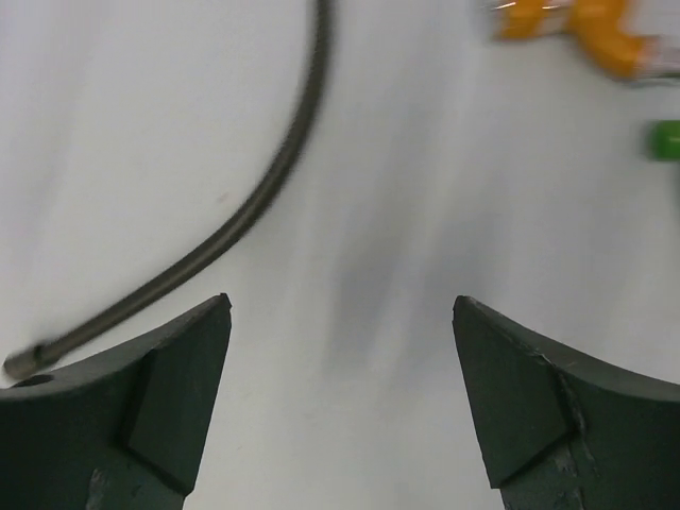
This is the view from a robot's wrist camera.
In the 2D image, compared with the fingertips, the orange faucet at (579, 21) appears higher.
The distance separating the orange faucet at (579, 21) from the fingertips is 19 centimetres.
